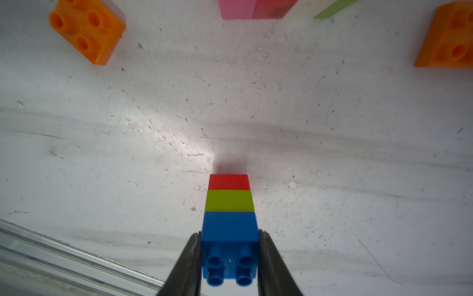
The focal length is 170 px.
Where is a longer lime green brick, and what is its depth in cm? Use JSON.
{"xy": [224, 200], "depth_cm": 11.0}
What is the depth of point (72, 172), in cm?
15.1
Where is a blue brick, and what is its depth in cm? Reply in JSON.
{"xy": [230, 235], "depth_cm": 8.7}
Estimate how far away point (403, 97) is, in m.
0.120
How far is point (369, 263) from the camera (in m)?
0.179
